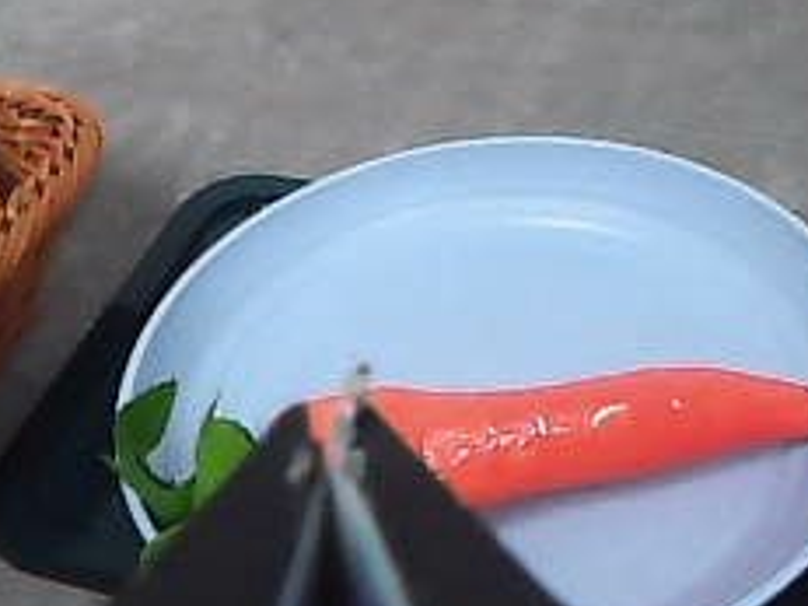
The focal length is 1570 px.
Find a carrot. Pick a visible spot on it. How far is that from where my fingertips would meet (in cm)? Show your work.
Where the fingertips would meet: at (341, 521), depth ≈ 12.3 cm
Carrot: at (498, 443), depth ≈ 38.5 cm
Forward = object depth - fingertip depth = 38.5 - 12.3 = 26.2 cm
Right of the fingertips ≈ 4.0 cm
Down from the fingertips ≈ 4.4 cm
Straight-line distance = √(forward² + right² + down²) = √(26.2² + 4.0² + 4.4²) = 26.9 cm
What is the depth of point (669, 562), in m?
0.382
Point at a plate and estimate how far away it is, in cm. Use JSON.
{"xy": [505, 260], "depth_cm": 47.0}
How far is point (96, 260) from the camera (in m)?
0.520
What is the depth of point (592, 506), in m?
0.399
